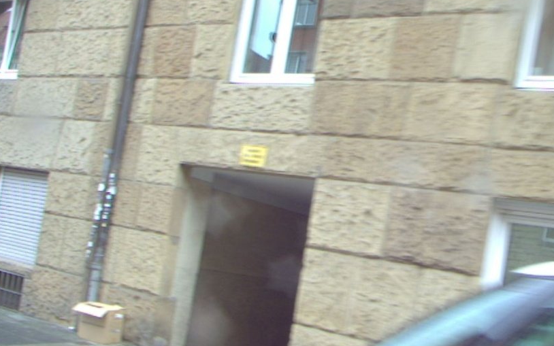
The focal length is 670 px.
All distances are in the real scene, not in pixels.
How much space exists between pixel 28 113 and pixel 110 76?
1.85 metres

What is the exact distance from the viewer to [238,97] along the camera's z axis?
28.1ft

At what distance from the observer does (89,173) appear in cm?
1008

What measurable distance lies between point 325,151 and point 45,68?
558 centimetres

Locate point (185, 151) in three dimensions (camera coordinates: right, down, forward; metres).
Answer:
(-1.16, -0.26, 9.02)

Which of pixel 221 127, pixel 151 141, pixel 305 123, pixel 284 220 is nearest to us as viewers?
pixel 305 123

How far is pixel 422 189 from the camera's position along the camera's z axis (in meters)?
6.85

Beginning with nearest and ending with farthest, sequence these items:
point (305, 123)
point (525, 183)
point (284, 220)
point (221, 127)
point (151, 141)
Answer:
point (525, 183) → point (305, 123) → point (221, 127) → point (151, 141) → point (284, 220)

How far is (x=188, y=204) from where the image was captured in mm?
9190

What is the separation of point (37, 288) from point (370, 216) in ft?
18.6

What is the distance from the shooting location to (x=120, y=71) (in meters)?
10.1

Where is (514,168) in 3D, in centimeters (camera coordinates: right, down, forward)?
(227, -6, 629)

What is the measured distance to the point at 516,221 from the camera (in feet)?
21.1

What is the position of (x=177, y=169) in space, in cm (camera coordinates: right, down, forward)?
(-126, -2, 904)

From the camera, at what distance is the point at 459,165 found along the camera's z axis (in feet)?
21.8

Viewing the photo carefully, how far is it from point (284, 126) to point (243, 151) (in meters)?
0.64

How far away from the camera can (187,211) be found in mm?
9174

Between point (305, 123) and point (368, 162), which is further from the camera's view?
point (305, 123)

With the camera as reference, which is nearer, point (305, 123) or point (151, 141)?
point (305, 123)

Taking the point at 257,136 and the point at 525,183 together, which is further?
the point at 257,136

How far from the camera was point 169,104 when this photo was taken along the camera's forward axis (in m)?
9.30

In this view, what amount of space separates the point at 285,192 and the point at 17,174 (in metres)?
4.40

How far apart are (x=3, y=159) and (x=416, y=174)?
7.25 meters
